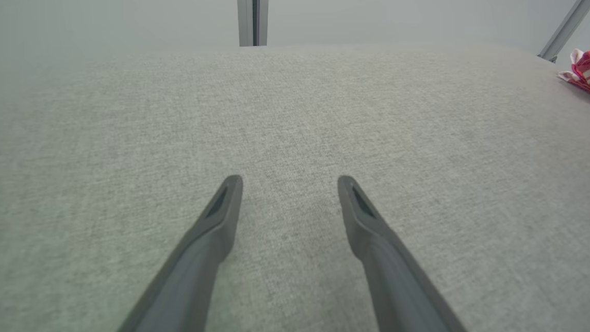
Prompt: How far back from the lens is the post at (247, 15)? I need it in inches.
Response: 20.4 in.

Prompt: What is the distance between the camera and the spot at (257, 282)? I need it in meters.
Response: Estimated at 0.093 m.

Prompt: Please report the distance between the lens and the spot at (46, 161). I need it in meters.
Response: Its depth is about 0.123 m.

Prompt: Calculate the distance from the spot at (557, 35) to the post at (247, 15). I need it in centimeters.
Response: Straight line: 107.0 cm.

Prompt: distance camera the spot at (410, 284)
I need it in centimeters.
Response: Its depth is about 6.2 cm.

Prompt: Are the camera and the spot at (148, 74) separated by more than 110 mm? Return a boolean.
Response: true

